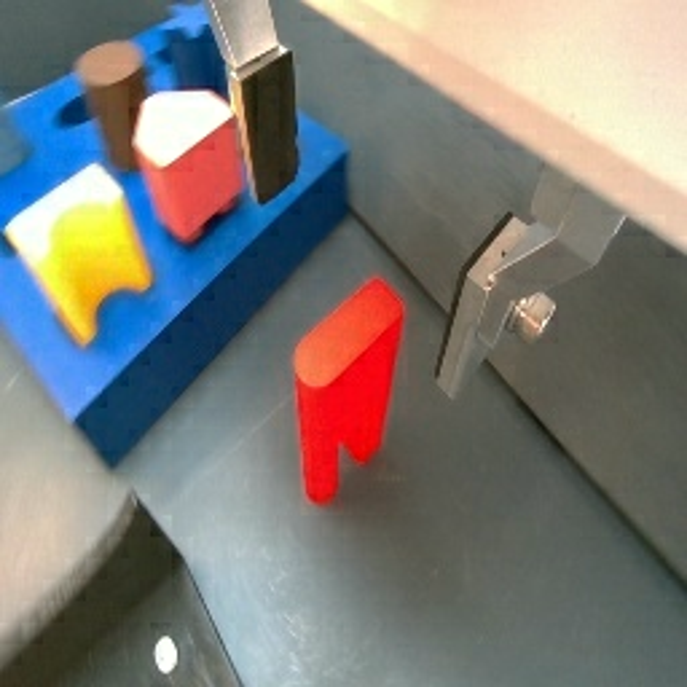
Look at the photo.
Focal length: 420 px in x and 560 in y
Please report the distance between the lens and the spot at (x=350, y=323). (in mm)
178 mm

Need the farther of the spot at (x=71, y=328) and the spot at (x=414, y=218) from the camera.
The spot at (x=414, y=218)

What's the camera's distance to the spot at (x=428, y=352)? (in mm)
294 mm

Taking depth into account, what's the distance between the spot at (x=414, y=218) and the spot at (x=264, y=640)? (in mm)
231 mm

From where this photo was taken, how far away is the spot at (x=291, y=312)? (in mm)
308 mm

